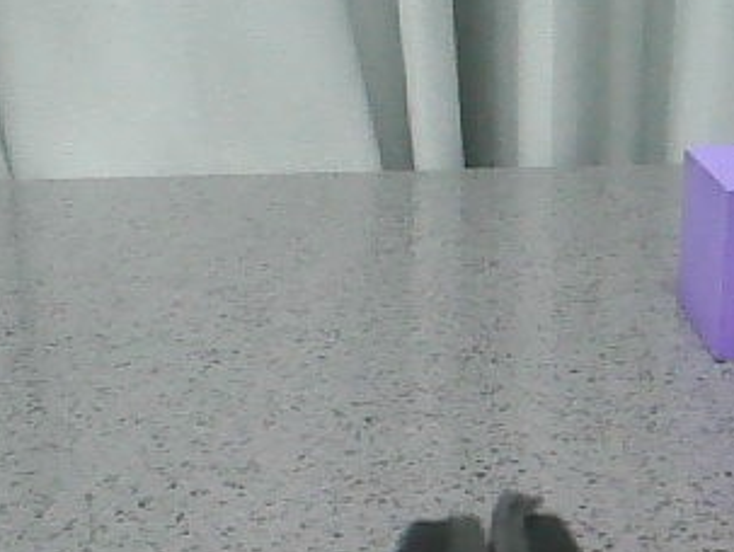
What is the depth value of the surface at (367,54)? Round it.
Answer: 65 centimetres
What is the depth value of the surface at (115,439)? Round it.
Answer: 36 centimetres
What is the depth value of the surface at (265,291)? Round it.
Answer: 48 centimetres
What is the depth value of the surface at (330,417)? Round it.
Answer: 37 centimetres
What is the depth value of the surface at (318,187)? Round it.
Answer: 62 centimetres
